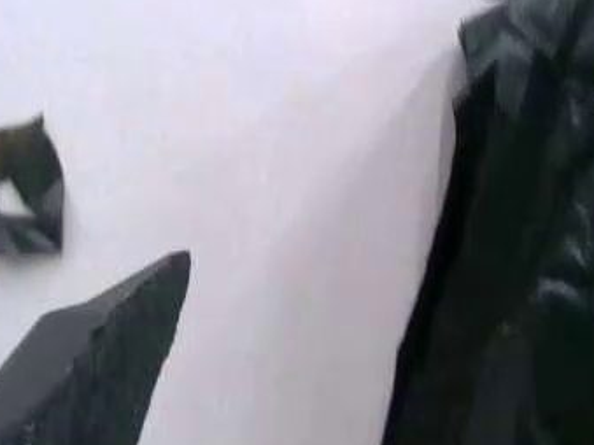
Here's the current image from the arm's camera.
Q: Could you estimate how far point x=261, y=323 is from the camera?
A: 40.1 cm
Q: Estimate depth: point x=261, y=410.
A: 40.3 cm
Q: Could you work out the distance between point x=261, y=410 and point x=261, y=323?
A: 4.7 cm
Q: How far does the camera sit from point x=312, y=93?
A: 39.4 cm
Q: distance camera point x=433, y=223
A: 40.0 cm
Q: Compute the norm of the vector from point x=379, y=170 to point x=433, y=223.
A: 4.8 cm
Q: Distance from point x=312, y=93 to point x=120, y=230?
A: 14.8 cm
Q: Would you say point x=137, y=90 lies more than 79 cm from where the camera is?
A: nope
